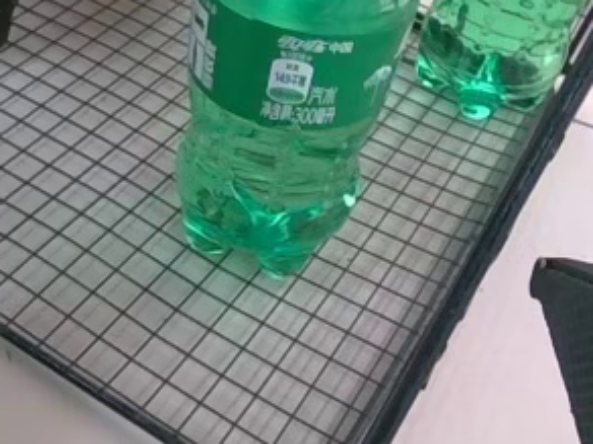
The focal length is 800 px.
Looking at this photo, what's the depth of the surface at (98,288)?
=> Roughly 26.2 centimeters from the viewpoint.
From the surface at (98,288), how far is the surface at (137,408)?
=> 4.7 centimeters
Can you tell me which is farther away, the surface at (137,408) or the surface at (407,76)?
=> The more distant is the surface at (407,76).
Where along the depth axis is the surface at (238,380), counting from the camera?
=> Maybe 25.1 centimeters.
Please give distance of the surface at (575,86) from the surface at (204,396).
=> Close to 14.4 centimeters.
which one is more distant the surface at (35,112) or the surface at (204,396)
=> The surface at (35,112), I'd say.
Please report the distance between the lens and the surface at (575,86).
=> Around 15.1 centimeters.
